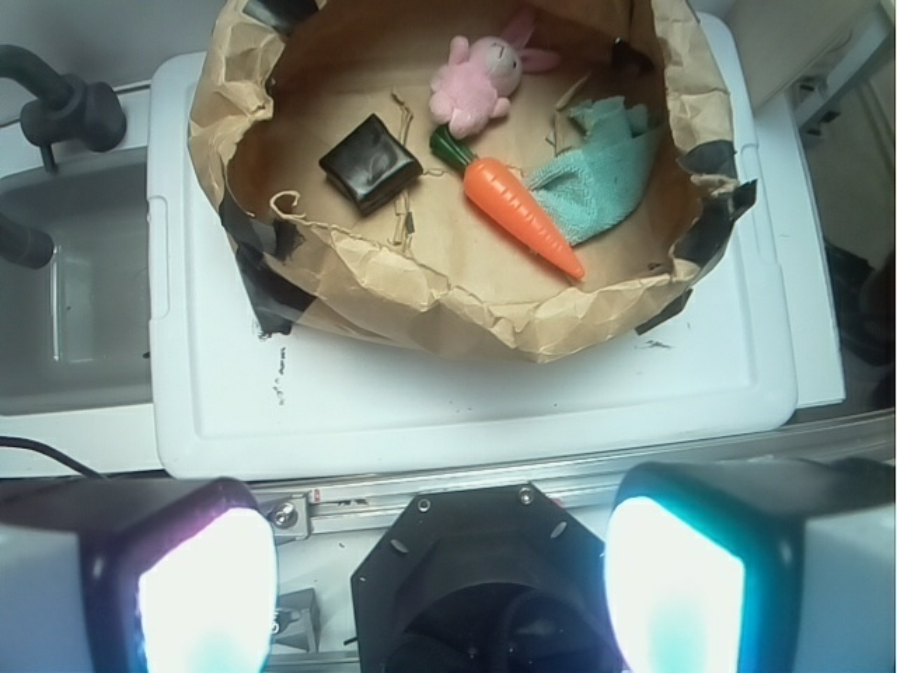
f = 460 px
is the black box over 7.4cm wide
no
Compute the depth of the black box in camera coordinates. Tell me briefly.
Depth: 27.6cm.
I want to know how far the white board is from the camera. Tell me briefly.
28.9cm or so.
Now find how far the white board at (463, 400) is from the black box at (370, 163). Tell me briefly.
Straight line: 15.5cm.
